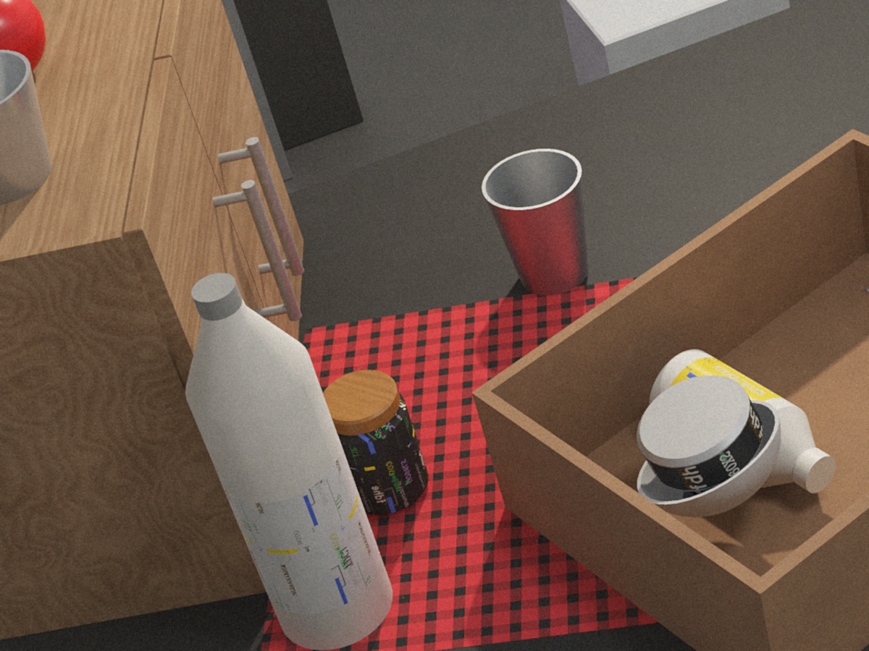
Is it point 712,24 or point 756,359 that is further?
point 712,24

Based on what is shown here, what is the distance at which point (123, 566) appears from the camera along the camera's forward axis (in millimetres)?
1465

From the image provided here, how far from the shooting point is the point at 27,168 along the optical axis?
1.33 m

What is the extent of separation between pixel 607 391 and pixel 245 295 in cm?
29.6

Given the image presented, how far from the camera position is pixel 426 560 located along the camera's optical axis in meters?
1.47

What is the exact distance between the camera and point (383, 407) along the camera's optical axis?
1461mm

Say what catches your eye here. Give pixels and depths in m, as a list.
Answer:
- jar (377, 440): 1.467 m
- cup (544, 228): 1.627 m

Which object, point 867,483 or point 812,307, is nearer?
point 867,483

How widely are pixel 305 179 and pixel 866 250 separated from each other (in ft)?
6.35

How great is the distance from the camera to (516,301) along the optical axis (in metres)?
1.69

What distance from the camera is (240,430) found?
1288 millimetres

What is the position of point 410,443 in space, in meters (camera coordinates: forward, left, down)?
(1.495, 0.018, 0.091)

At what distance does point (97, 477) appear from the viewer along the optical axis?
4.616 feet

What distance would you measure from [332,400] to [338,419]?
0.080 feet

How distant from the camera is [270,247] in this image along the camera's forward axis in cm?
151.7

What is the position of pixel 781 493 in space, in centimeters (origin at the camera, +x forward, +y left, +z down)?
(143.7, -25.7, 12.5)

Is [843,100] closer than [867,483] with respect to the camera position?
No

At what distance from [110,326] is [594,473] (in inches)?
13.61
